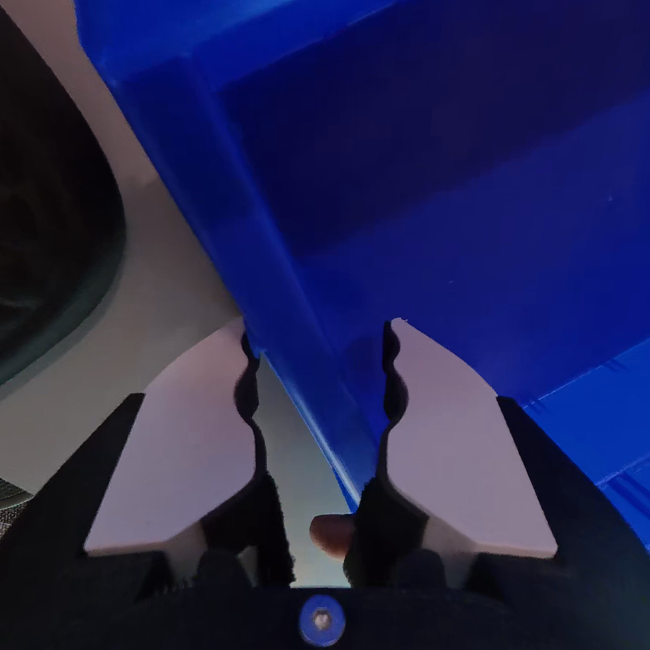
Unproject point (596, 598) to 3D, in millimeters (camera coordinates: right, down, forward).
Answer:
(39, 39, 55)

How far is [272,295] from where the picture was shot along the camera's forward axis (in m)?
0.097

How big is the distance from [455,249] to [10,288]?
147 mm

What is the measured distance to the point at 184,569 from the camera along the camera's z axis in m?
0.063

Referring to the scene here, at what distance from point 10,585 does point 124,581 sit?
0.052 ft

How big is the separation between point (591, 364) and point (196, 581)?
0.762ft

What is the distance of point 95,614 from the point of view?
0.168 ft

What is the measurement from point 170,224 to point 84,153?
0.028m

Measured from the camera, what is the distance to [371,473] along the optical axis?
0.138 m

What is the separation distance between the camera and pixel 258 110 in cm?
11.8

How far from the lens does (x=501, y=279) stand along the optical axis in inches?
6.85

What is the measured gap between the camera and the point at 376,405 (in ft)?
0.592

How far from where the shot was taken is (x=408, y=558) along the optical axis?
0.058 metres

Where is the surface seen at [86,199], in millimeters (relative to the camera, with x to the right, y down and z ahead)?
(-62, -32, 105)

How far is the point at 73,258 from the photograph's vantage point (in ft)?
0.349

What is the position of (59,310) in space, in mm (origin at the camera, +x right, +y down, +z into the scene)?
(-75, -4, 111)

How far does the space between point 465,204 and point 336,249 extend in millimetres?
53
